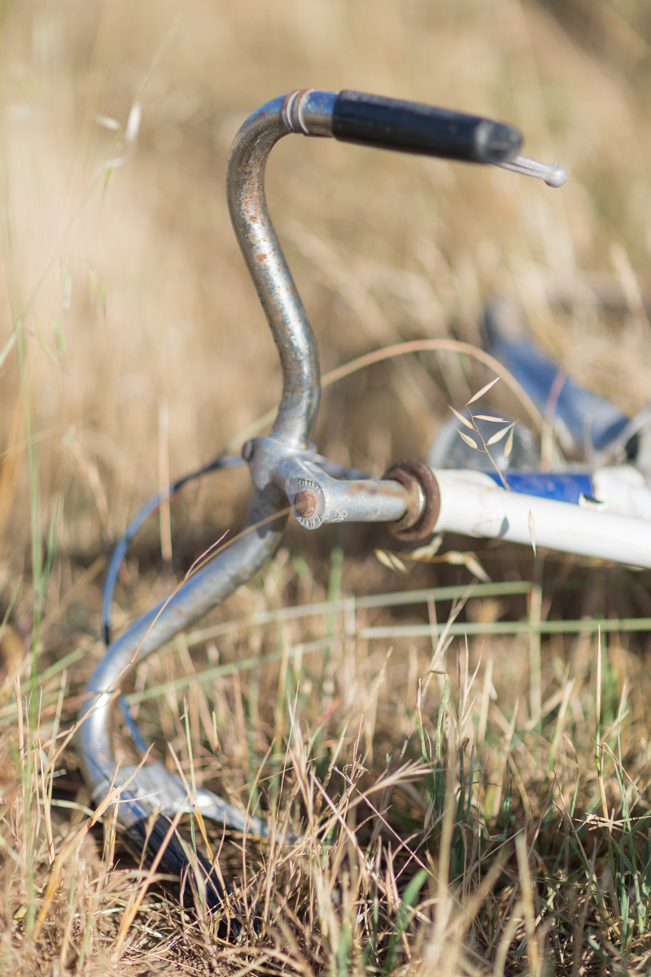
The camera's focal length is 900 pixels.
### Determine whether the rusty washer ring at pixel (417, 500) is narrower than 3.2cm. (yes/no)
No.

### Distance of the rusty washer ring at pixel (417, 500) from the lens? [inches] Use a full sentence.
Along the camera's viewing axis, the rusty washer ring at pixel (417, 500) is 21.4in out.

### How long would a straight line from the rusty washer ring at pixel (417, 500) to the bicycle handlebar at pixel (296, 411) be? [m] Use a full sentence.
The distance from the rusty washer ring at pixel (417, 500) to the bicycle handlebar at pixel (296, 411) is 0.098m.

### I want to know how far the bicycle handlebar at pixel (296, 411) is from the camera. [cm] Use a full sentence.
The estimated depth of the bicycle handlebar at pixel (296, 411) from the camera is 57.4cm.

